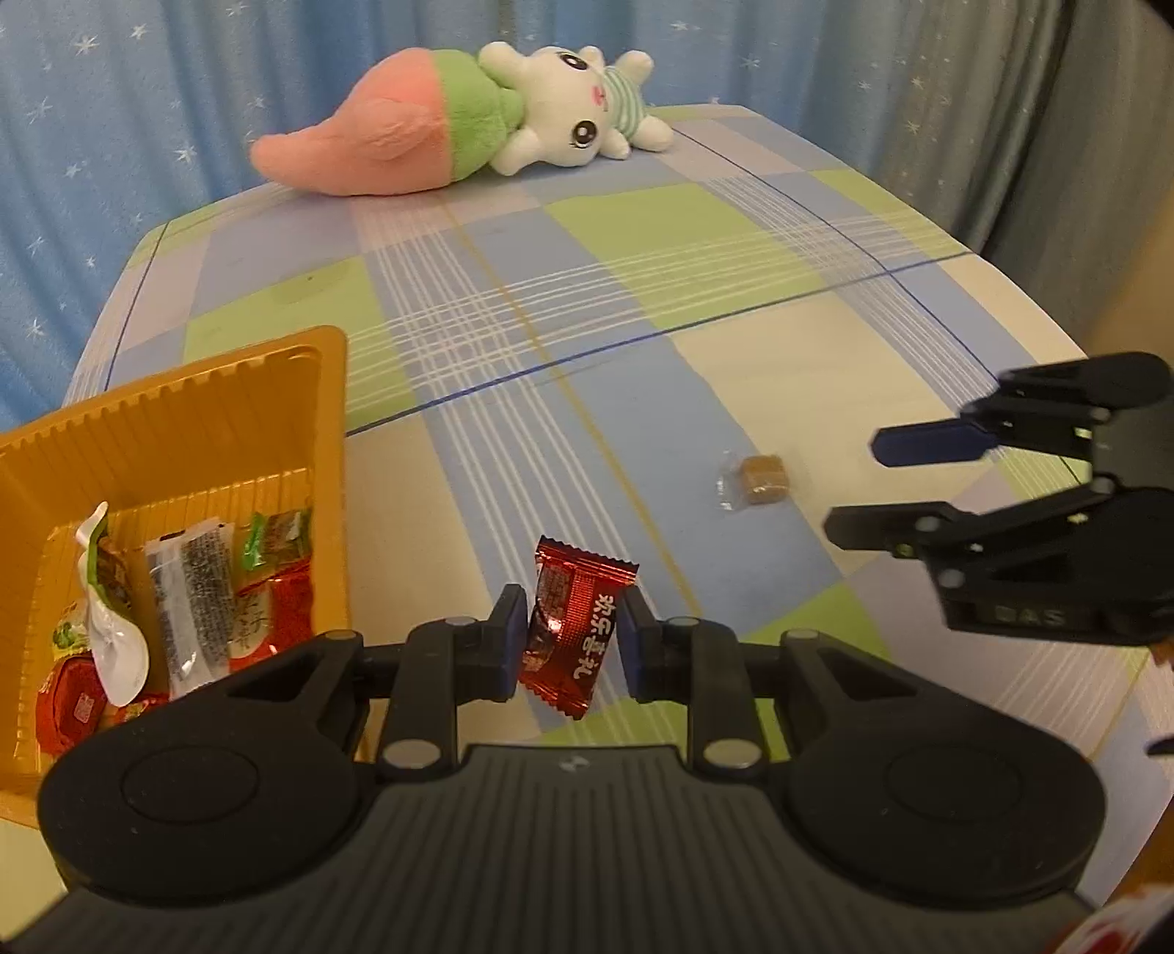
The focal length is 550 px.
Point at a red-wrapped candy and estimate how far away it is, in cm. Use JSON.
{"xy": [572, 621], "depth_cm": 15.6}
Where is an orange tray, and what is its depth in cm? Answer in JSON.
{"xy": [230, 435], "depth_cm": 23.1}
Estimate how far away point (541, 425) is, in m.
0.273
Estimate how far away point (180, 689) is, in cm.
16.6
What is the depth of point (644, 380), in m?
0.292
